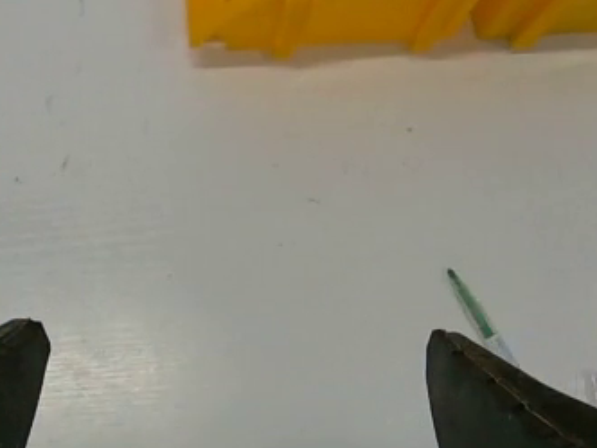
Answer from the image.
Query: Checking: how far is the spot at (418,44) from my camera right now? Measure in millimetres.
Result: 445 mm
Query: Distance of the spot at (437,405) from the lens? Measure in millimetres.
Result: 140 mm
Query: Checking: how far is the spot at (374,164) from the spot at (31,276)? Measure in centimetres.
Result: 20.7 cm
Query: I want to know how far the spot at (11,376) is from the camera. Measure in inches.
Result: 5.1 in
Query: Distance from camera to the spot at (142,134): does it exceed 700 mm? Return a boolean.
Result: false
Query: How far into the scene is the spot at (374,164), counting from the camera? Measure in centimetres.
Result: 42.9 cm
